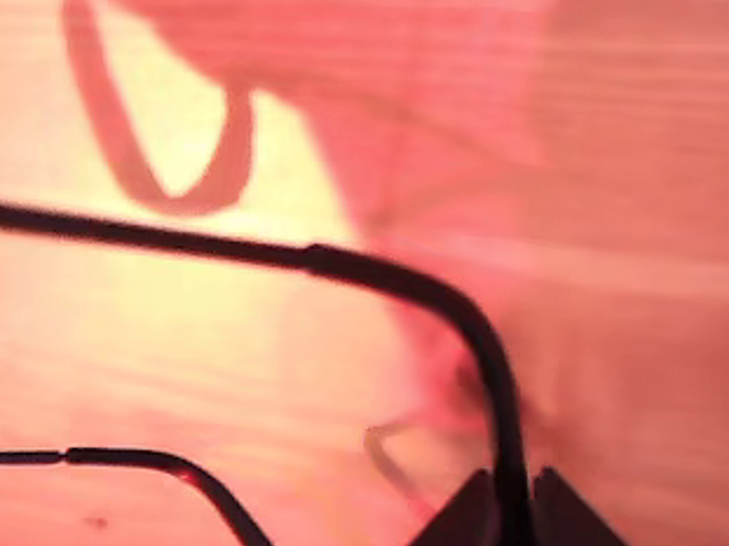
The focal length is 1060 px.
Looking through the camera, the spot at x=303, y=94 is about 22.2 cm away.
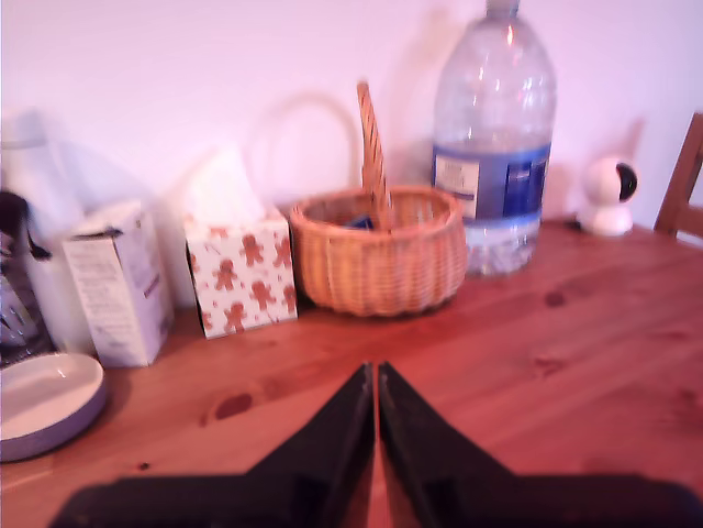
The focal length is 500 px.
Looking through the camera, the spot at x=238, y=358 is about 55.4 cm away.
